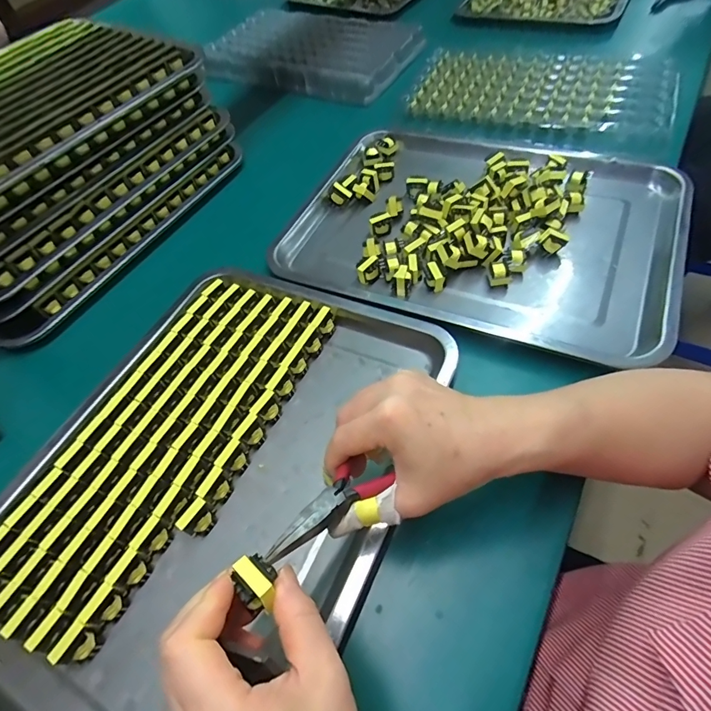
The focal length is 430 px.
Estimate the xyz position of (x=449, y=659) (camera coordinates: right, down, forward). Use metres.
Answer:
(0.058, 0.188, 0.269)

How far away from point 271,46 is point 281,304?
582mm

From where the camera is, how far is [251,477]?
0.357m

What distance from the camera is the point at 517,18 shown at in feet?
2.383

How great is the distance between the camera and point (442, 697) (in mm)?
259

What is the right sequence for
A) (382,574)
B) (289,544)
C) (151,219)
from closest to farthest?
(289,544) < (382,574) < (151,219)

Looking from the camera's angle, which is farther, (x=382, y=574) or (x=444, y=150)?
(x=444, y=150)

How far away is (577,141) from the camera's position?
1.797 ft

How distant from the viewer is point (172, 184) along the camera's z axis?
55.4 centimetres

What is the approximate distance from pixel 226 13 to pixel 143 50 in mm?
711

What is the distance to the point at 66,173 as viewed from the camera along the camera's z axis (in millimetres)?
455

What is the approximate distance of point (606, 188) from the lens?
0.482 m

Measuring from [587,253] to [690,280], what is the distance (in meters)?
1.113

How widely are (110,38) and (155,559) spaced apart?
0.590 metres

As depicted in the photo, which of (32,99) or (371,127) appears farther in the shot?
(371,127)

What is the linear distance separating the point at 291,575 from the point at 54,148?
460mm

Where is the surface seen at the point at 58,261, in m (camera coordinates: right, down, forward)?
(-0.327, -0.104, 0.478)

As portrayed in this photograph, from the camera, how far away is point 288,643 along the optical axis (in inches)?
7.92

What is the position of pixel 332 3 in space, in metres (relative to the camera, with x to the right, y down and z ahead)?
(-0.045, -0.692, 0.854)

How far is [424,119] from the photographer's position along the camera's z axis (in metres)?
0.605

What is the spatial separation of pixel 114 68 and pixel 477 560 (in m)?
0.598

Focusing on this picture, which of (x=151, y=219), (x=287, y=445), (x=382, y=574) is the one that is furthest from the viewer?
(x=151, y=219)

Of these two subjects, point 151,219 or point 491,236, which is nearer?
point 491,236
